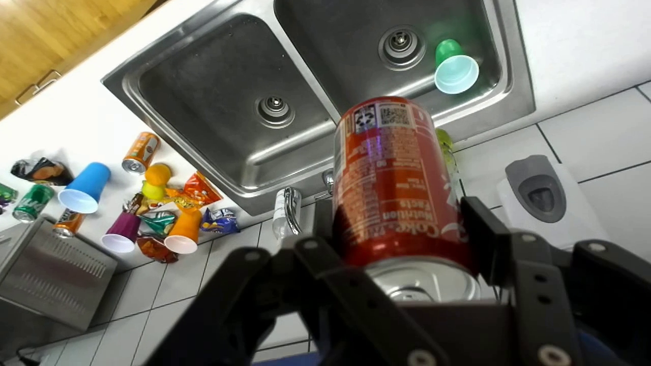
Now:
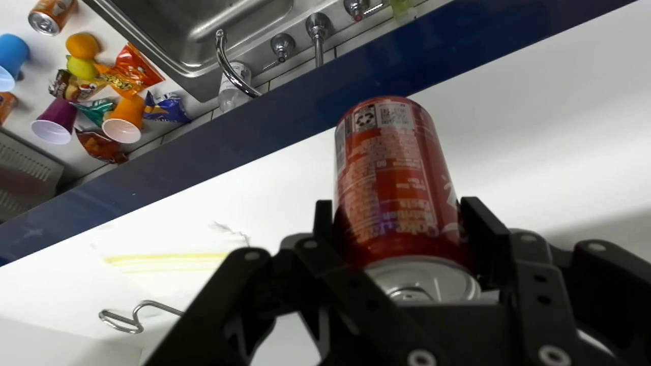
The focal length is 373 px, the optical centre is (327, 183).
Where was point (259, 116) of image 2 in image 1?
out of view
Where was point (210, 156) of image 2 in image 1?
out of view
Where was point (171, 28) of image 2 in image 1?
[232, 153]
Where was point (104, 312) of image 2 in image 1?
out of view
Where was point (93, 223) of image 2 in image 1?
out of view
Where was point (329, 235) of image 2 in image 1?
on the gripper
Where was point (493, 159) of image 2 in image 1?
out of view
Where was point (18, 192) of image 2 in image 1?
[77, 289]
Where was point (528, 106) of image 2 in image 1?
out of view
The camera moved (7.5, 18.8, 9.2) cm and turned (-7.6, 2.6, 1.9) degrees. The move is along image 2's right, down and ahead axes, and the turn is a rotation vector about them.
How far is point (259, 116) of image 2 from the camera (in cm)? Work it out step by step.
Same point in image 1: out of view, so can't triangulate
Depth ≈ 29.7 cm
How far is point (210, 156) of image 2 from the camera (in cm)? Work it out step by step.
Same point in image 1: out of view, so can't triangulate
Depth ≈ 30.1 cm
